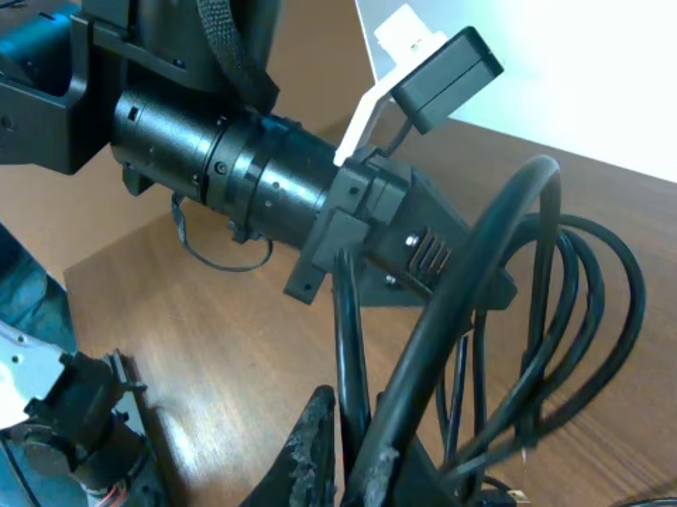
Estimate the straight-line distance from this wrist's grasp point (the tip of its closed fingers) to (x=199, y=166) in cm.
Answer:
15.0

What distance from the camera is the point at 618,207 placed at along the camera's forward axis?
0.612 m

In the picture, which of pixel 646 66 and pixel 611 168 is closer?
pixel 646 66

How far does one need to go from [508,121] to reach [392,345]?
1.695 ft

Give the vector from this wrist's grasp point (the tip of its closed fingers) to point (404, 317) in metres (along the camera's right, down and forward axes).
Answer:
(0.078, 0.046, 0.481)

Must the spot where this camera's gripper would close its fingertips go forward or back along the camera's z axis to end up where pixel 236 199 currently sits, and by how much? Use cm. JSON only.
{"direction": "forward", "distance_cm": 11.6}

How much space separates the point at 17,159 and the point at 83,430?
29.2 cm

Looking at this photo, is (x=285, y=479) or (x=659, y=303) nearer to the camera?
(x=285, y=479)

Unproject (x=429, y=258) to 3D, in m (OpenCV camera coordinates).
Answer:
(0.043, 0.002, 0.215)

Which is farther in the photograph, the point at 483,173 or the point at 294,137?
the point at 483,173

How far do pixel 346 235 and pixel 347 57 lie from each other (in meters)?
0.980

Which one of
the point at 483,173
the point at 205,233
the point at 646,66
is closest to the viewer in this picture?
the point at 646,66

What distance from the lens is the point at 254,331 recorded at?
2.086ft

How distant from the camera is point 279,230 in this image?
0.701 feet

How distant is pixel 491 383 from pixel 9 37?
0.463m

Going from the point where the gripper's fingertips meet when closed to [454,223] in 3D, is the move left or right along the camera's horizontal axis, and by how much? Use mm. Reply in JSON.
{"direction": "right", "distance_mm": 49}

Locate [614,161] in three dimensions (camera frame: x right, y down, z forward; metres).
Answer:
(0.429, -0.144, 0.684)

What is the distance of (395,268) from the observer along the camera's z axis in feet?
0.705

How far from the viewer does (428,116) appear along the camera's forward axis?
19.3cm

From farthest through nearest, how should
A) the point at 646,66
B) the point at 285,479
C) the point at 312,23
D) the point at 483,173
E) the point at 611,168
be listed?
1. the point at 312,23
2. the point at 483,173
3. the point at 611,168
4. the point at 646,66
5. the point at 285,479

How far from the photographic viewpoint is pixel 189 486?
19.25 inches

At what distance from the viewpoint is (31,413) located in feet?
1.254

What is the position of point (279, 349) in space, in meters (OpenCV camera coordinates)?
(-0.074, 0.125, 0.597)

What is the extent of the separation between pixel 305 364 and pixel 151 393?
21.0cm

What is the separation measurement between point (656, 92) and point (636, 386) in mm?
398

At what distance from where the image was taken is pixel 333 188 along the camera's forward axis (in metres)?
0.179

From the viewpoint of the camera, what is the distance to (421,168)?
84.1cm
